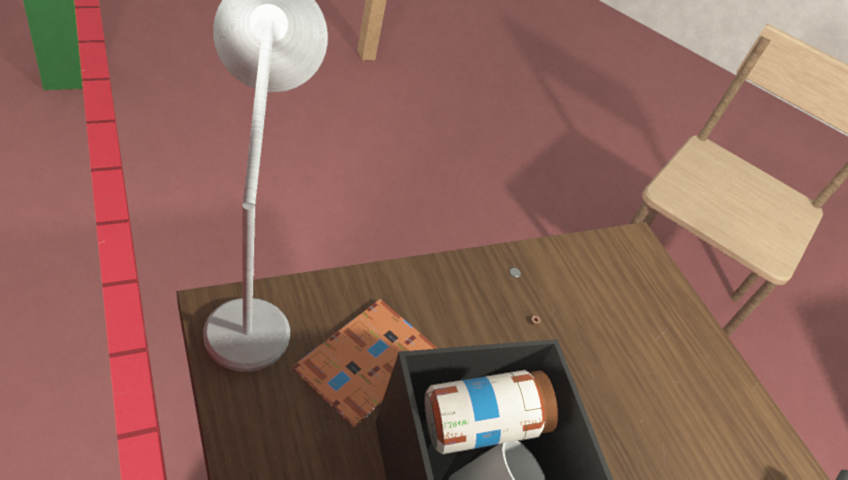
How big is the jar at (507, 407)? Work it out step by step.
Real span: about 14.0 cm
Edge pixels: (427, 421), (555, 400)
Apparent span = sqrt((555 - 427)^2 + (421 - 400)^2) = 130 px
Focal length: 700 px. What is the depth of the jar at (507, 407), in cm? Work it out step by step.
Depth = focal length * real span / apparent span = 700 * 14.0 / 130 = 75.4 cm
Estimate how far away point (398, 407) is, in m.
0.805
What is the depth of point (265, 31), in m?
0.751
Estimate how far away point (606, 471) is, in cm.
75.1
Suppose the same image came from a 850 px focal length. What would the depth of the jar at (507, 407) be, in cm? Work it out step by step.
Depth = focal length * real span / apparent span = 850 * 14.0 / 130 = 91.5 cm
